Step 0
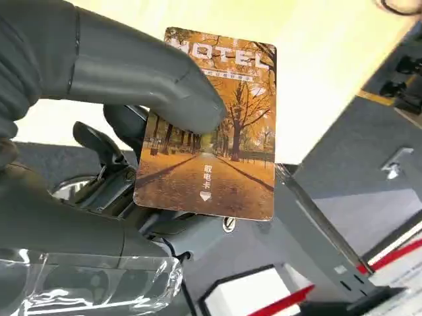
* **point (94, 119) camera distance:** 31.6 centimetres
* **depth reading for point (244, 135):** 11.8 centimetres
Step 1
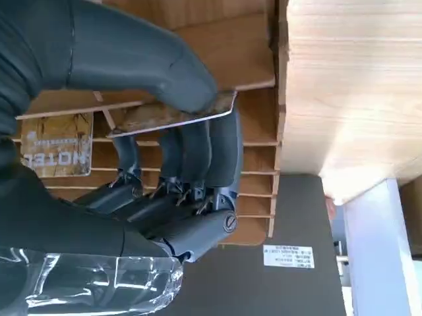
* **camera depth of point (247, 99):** 19.1 centimetres
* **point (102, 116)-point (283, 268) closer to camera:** point (102, 116)
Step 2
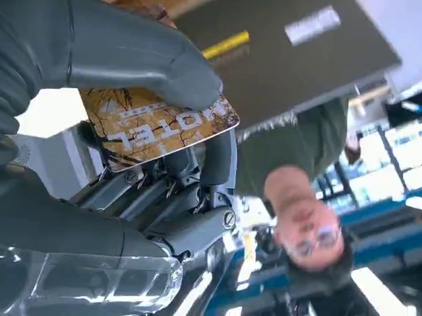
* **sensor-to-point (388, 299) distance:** 244.5 centimetres
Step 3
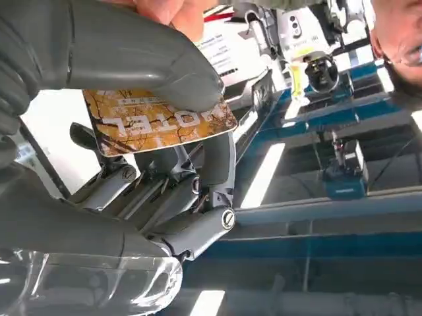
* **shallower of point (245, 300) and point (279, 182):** point (245, 300)
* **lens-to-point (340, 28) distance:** 156.0 centimetres
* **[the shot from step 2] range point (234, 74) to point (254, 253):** 191.9 centimetres
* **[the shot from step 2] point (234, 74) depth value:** 39.7 centimetres
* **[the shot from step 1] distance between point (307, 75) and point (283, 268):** 25.0 centimetres
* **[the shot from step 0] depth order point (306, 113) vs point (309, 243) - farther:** point (309, 243)
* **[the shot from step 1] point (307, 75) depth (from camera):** 24.8 centimetres
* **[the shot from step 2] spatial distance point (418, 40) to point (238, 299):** 382.5 centimetres
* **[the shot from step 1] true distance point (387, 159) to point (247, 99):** 30.9 centimetres
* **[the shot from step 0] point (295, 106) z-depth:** 45.4 centimetres
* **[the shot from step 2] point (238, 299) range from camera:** 369.0 centimetres
